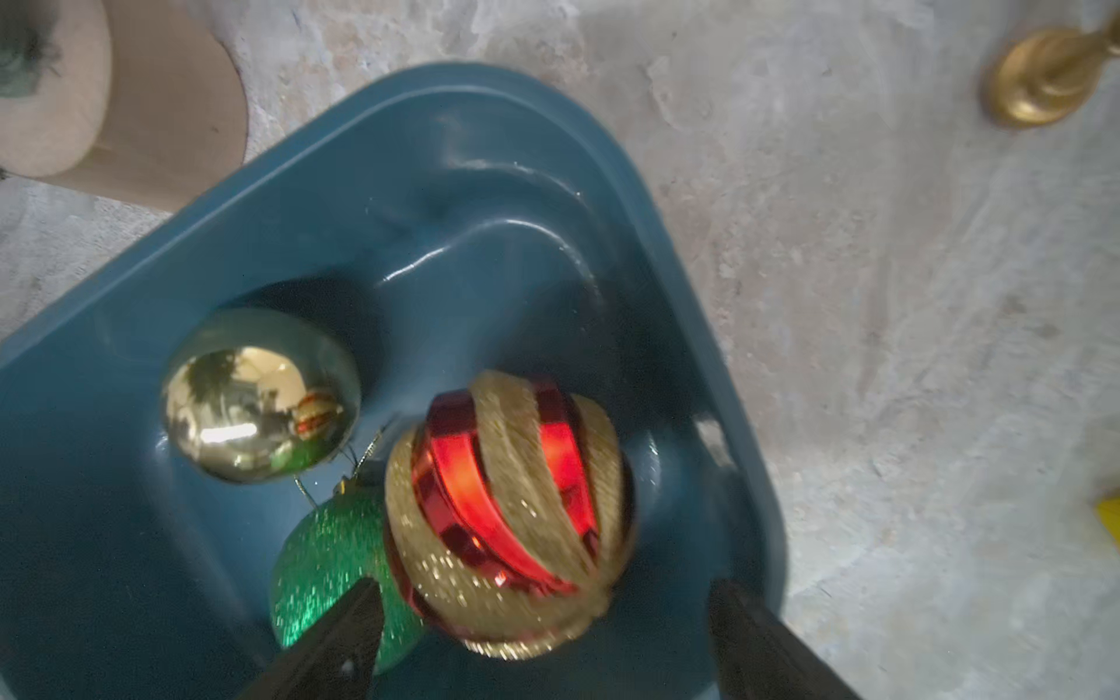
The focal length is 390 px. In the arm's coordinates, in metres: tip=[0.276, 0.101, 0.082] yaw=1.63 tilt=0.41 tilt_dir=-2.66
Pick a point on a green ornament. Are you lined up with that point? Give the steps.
Green ornament: at (332, 552)
Where the gripper would land: (548, 588)
Offset right in the picture ≈ -0.078 m
Offset up in the picture ≈ -0.011 m (as if seen from straight overhead; perspective puts the point's pixel above the landing spot)
Picture right, in the arm's axes = (cos(yaw), sin(yaw)) = (cos(1.63), sin(1.63)) = (-0.059, 0.998)
Picture up, in the arm's axes = (-sin(yaw), cos(yaw)) = (-0.998, -0.059)
Move = offset right · picture right + offset up · picture up = -0.078 · (-0.059, 0.998) + (-0.011) · (-0.998, -0.059) = (0.016, -0.077) m
Goal = tip + move = (0.276, 0.101) + (0.016, -0.077) = (0.292, 0.024) m
Distance to move = √(0.016² + (-0.077)²) = 0.079 m
Lined up (within 0.02 m)? 0.079 ≥ 0.02, so no
